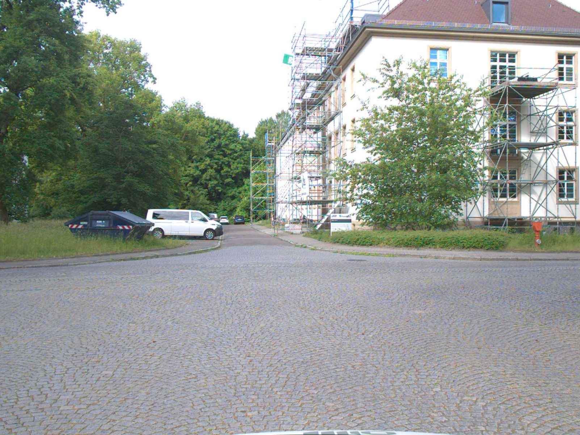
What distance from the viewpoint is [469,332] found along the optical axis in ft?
25.5

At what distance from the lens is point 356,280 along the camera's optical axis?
14.1 metres

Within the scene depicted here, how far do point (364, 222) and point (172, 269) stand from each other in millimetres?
16029

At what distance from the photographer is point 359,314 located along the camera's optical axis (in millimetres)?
9177

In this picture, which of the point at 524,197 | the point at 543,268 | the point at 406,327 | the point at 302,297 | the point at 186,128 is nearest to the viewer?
the point at 406,327

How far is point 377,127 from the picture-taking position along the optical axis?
114 ft

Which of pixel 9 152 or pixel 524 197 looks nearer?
pixel 524 197

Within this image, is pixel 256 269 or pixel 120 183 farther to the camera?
pixel 120 183

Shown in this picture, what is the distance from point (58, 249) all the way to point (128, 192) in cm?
3457

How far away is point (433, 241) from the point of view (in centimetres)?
2502

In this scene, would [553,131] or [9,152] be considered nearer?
[553,131]

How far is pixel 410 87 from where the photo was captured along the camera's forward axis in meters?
29.6

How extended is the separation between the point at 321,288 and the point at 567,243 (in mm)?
15659

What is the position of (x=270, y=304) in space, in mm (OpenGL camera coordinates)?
(-327, -1436, -10164)

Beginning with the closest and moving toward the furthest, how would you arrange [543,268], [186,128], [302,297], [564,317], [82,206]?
[564,317], [302,297], [543,268], [82,206], [186,128]

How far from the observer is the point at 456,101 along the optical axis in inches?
1148

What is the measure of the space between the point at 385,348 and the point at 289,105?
47089mm

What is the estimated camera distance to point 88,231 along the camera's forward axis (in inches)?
1053

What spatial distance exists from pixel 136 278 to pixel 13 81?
28.3m

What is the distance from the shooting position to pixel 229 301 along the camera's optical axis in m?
10.7

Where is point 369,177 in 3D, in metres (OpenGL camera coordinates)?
(4.01, 1.93, -29.45)

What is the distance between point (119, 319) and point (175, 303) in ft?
5.09

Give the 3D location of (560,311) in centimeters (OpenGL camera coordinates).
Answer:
(446, -147, -945)
